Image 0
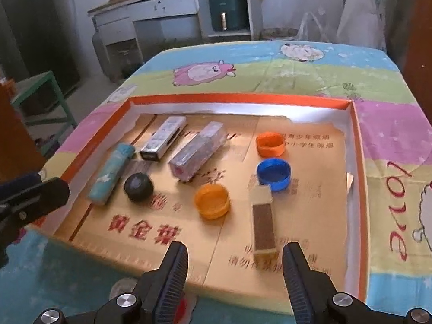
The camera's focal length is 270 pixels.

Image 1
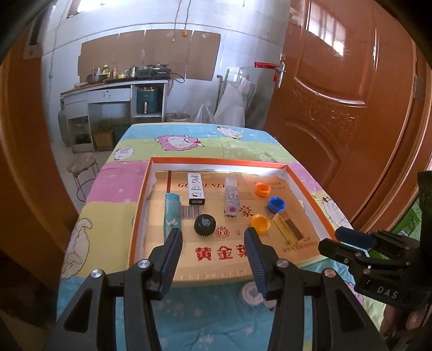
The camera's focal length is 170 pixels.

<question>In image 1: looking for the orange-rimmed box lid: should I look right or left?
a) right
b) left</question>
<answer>b</answer>
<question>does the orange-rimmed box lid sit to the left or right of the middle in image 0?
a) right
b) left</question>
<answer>a</answer>
